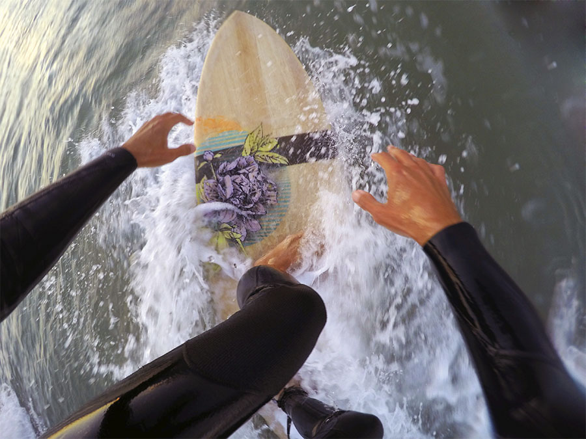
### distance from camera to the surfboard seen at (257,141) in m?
1.56 m

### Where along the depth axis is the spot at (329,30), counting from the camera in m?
1.57 m

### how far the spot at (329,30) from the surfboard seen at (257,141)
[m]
0.43 m

